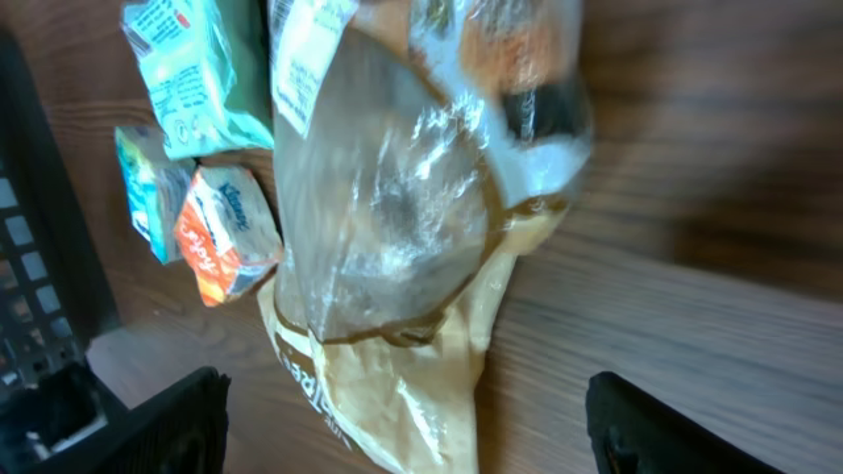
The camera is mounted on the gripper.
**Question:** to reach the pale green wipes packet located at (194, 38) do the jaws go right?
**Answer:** no

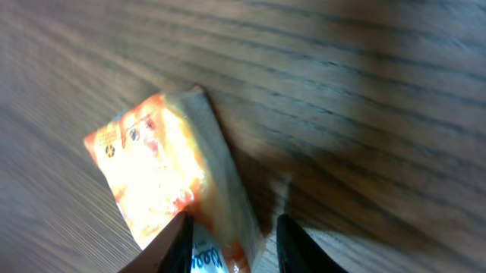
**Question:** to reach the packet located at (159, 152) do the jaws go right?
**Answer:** no

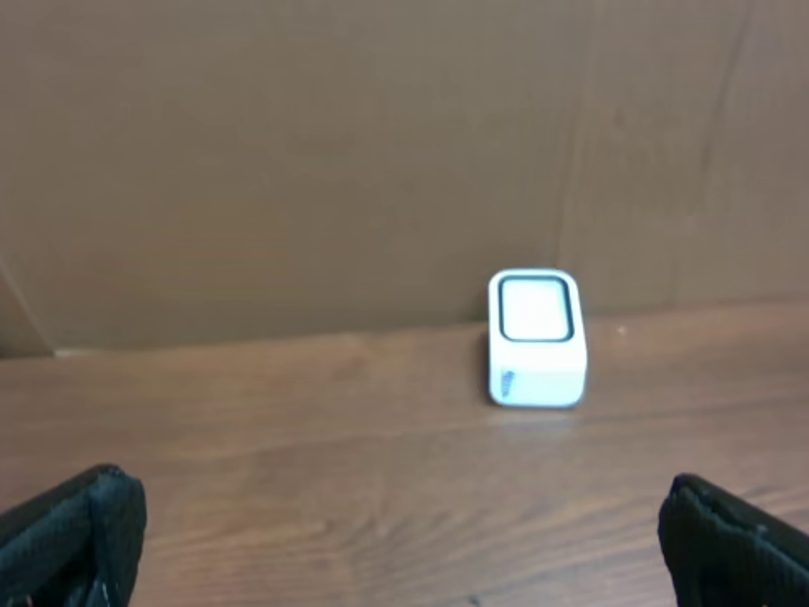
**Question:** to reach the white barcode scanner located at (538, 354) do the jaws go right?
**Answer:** yes

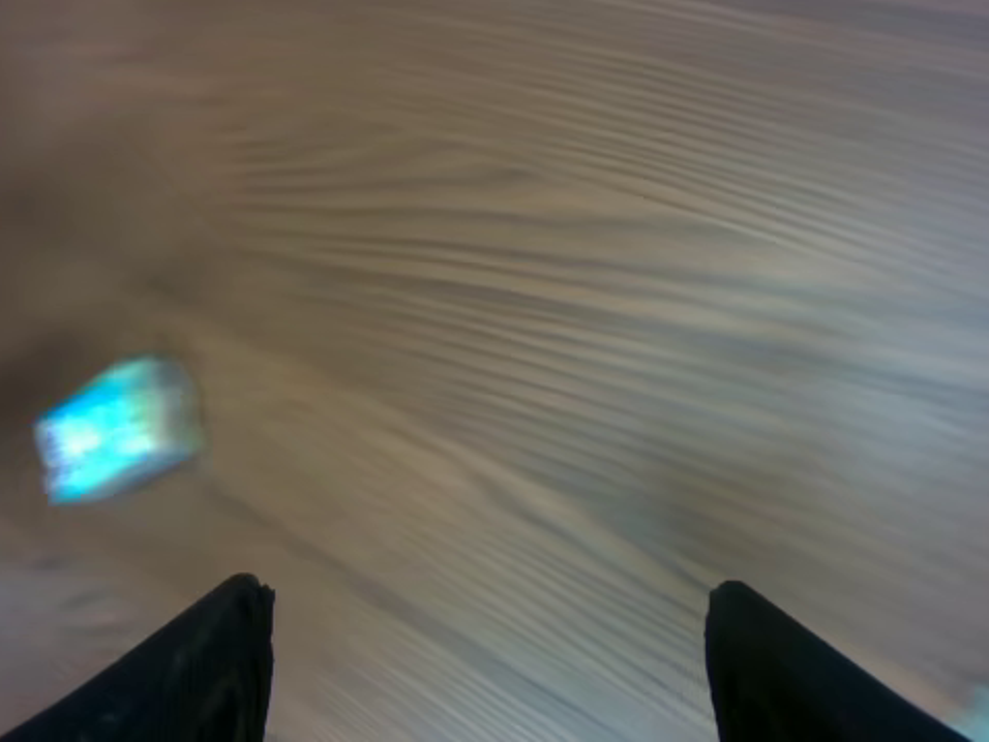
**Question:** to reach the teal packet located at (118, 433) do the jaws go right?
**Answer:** no

